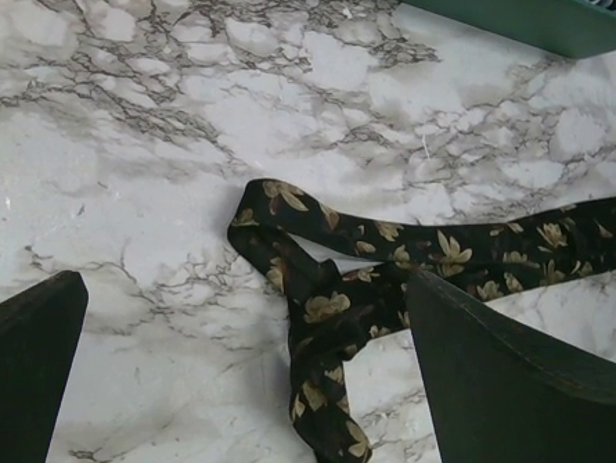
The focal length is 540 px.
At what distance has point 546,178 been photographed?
1.645 ft

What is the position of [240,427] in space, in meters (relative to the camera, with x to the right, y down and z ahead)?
(-0.045, 0.127, 0.355)

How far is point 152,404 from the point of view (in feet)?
1.077

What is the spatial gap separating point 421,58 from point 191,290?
0.852 ft

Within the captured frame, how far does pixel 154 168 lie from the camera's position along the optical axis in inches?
13.11

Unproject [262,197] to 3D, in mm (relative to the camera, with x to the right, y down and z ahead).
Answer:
(-29, -21, 338)

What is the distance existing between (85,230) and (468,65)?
33.7cm

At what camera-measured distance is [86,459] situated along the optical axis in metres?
0.309

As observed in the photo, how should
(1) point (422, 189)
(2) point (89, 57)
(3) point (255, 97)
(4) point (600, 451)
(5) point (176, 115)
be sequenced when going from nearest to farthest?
1. (4) point (600, 451)
2. (2) point (89, 57)
3. (5) point (176, 115)
4. (3) point (255, 97)
5. (1) point (422, 189)

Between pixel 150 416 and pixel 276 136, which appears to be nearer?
pixel 150 416

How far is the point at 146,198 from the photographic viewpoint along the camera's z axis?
0.330 metres

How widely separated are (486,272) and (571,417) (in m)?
0.386

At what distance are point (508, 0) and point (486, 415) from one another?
38.8 cm

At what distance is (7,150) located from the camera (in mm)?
293

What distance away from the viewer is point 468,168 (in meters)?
0.457

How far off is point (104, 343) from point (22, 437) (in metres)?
0.217

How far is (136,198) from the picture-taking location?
0.327 metres

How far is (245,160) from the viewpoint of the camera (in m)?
0.363

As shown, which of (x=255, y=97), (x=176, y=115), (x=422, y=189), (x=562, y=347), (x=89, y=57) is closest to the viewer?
(x=562, y=347)

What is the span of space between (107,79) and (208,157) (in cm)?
7.8

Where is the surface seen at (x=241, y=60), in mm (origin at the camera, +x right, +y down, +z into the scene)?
(-46, -117, 364)

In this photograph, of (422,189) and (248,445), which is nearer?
(248,445)
